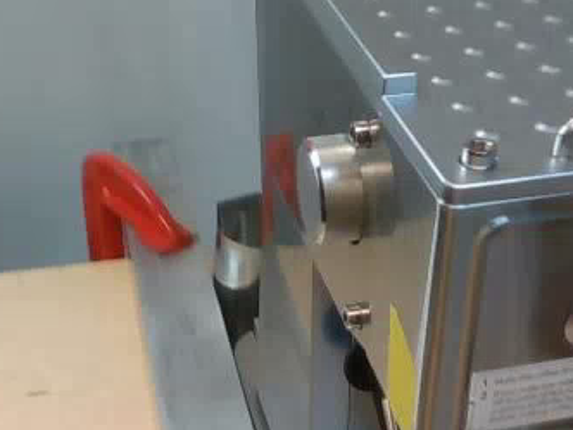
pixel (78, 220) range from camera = 38 inches.
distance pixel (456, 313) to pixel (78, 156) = 27 inches.
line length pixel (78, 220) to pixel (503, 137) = 28 inches.
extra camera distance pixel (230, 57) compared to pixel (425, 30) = 23 inches.
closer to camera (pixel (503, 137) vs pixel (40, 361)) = Pixel (503, 137).
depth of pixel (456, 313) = 11 inches.
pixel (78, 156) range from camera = 37 inches.
